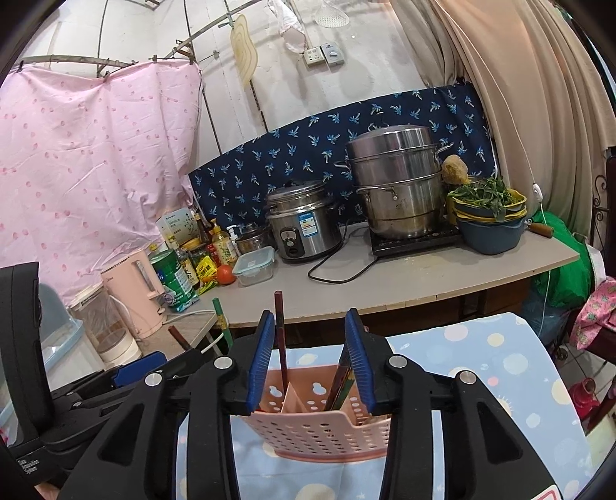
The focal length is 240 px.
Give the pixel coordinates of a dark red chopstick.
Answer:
(280,335)

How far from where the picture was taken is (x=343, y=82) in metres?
0.880

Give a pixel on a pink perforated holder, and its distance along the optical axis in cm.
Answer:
(316, 431), 20.1 cm

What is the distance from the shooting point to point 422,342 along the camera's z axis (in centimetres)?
39.2

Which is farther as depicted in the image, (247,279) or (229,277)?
(229,277)

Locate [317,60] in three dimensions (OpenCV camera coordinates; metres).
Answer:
(0.037, -0.915, 0.821)

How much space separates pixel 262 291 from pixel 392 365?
0.683m

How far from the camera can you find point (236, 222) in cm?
119.3

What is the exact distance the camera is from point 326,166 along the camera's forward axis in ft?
3.143

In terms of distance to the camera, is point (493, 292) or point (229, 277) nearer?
point (493, 292)

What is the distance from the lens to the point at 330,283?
65.7 cm

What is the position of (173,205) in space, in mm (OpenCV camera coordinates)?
(-677, -262, 1024)

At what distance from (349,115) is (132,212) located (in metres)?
0.980

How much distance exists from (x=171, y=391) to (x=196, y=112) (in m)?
1.377

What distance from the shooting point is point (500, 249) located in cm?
48.8

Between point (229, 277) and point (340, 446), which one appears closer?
point (340, 446)

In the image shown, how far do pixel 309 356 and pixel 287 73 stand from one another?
1.184 m

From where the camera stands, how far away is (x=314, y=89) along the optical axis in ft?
3.005

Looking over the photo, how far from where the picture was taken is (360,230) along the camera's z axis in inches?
39.42
